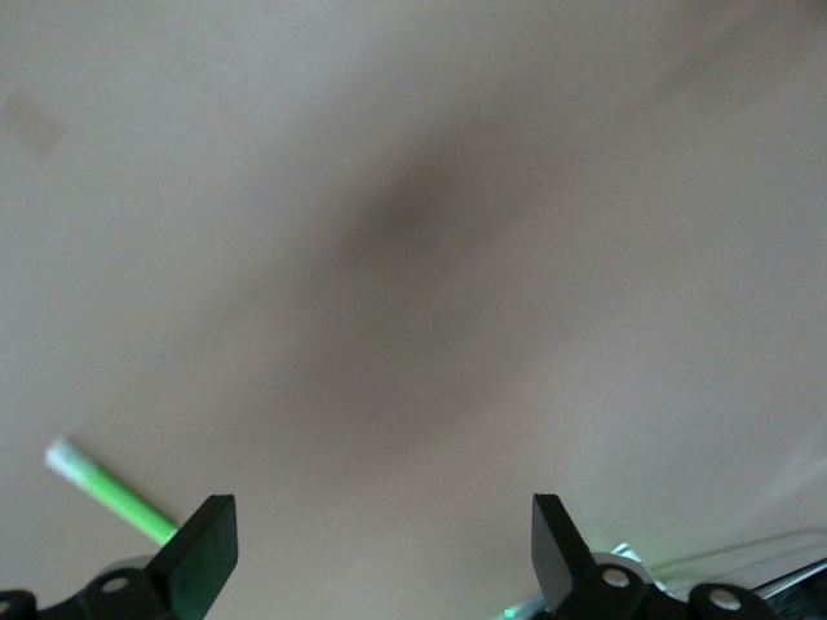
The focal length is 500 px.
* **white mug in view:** 0
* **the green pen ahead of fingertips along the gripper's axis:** 0.24 metres
